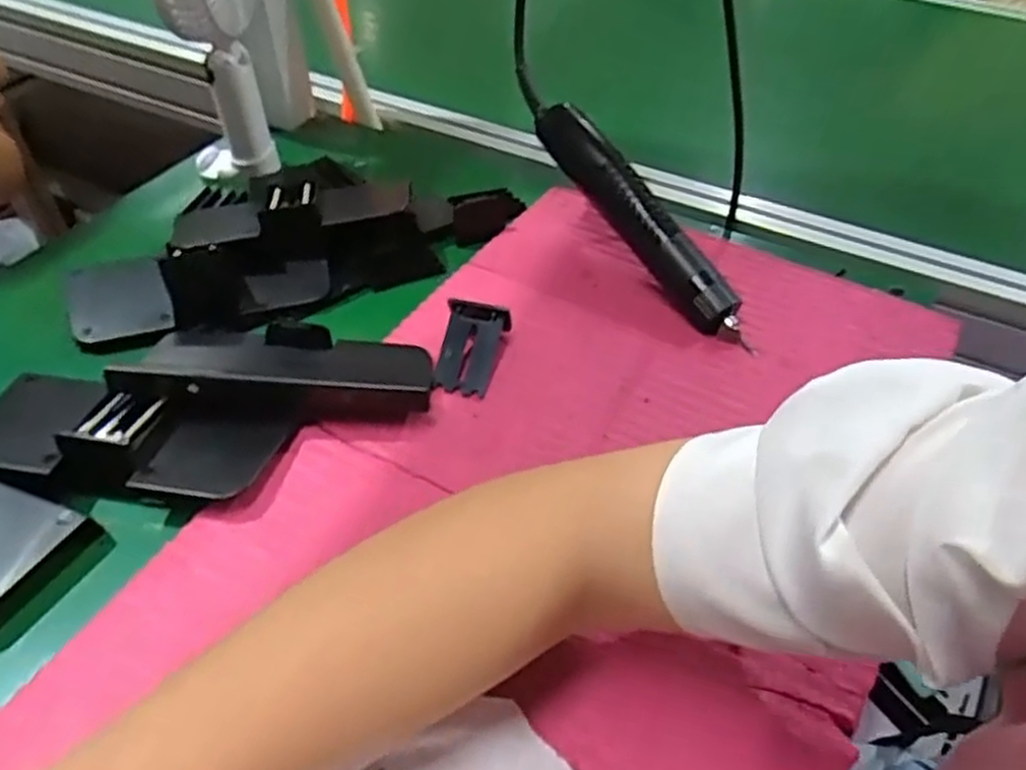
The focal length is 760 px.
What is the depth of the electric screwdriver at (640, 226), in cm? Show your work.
Edge pixels: (545, 108), (745, 347)
Actual size across the view ≈ 21.4 cm
Size in the image = √((745 - 545)² + (347 - 108)²) = 312 px
Distance from the camera = focal length · actual size / size in the image = 760 · 21.4 / 312 = 52.1 cm
